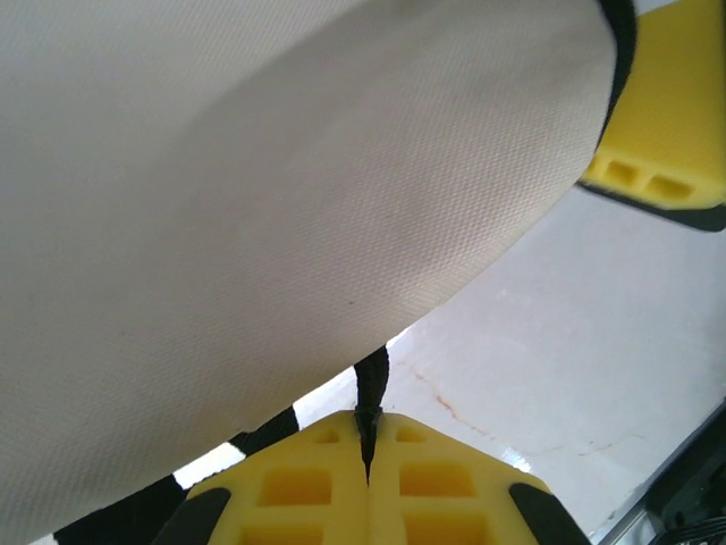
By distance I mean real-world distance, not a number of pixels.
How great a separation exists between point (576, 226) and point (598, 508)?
0.14 m

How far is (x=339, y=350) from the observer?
0.275 feet

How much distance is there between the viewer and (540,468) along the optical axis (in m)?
0.20

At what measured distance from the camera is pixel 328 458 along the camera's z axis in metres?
0.07

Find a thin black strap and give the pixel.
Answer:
(373, 380)

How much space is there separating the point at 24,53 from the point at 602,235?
0.21 meters

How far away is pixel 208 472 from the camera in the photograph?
0.15 m

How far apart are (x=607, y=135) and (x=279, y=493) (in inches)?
4.28

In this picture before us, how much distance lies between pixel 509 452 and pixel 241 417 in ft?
0.50

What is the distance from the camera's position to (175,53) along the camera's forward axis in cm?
11.8

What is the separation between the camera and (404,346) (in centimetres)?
16.8

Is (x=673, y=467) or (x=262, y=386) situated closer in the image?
(x=262, y=386)

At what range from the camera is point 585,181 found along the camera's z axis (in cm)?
12.1

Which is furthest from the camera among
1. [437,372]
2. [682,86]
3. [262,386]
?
[437,372]

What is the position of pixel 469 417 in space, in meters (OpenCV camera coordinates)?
(0.044, 0.060, 0.184)

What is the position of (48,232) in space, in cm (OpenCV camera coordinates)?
(-6.7, -0.8, 9.4)

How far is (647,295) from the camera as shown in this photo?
216mm

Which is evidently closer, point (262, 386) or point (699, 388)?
point (262, 386)
